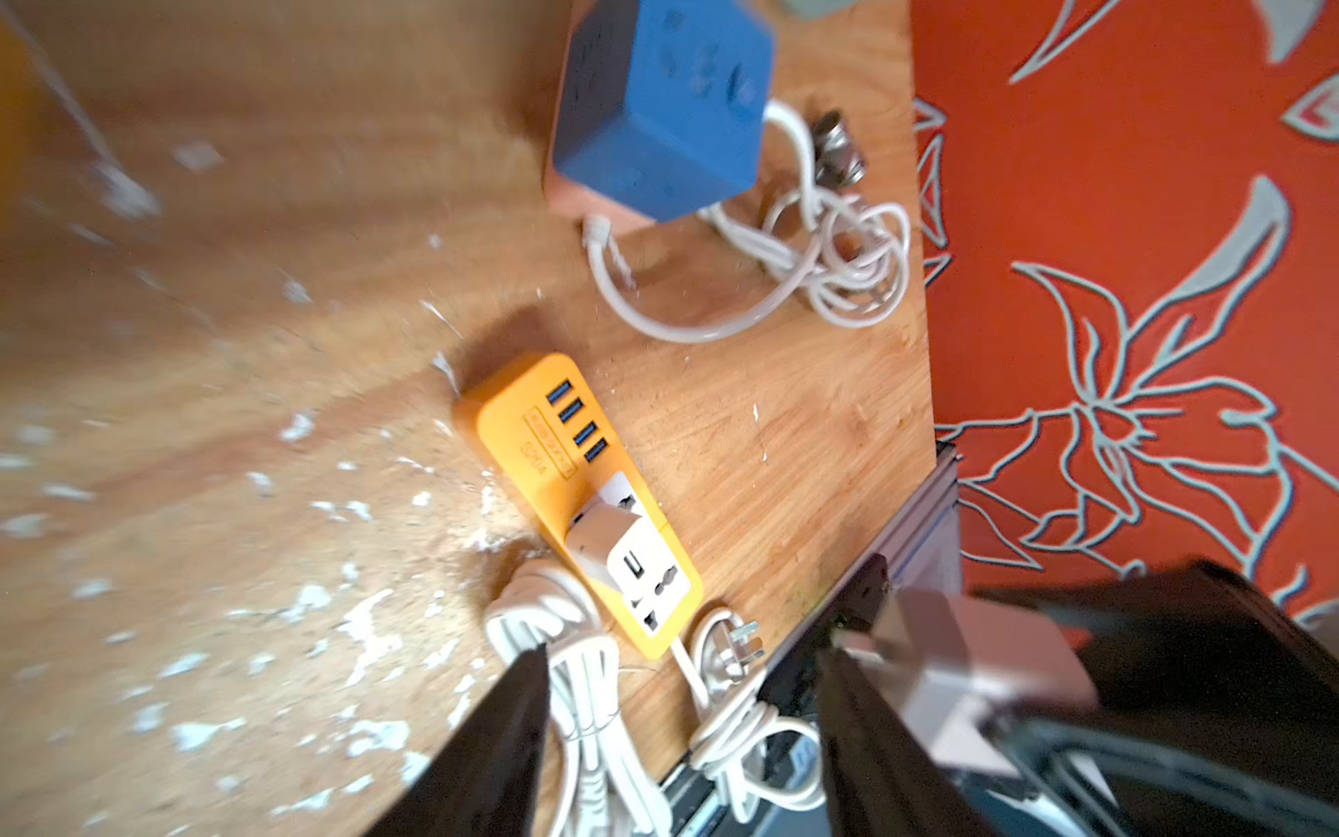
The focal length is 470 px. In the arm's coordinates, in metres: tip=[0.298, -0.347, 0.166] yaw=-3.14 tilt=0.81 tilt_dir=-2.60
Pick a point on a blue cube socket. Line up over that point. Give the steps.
Blue cube socket: pixel (657, 137)
Where the gripper would land: (449, 507)
Error right in the image ≈ 0.042 m
Error up in the image ≈ 0.128 m
Image right, in the arm's axes = (cos(yaw), sin(yaw)) = (cos(-3.14), sin(-3.14)) = (-1.000, -0.002)
Image up, in the arm's axes = (-sin(yaw), cos(yaw)) = (0.002, -1.000)
Move = error right × image right + error up × image up = 0.042 × (-1.000, -0.002) + 0.128 × (0.002, -1.000) = (-0.042, -0.128) m
New position = tip + move = (0.298, -0.347) + (-0.042, -0.128) = (0.256, -0.475) m
Distance to move = √((-0.042)² + (-0.128)²) = 0.135 m
Lined up already (within 0.02 m)? 0.135 ≥ 0.02, so no
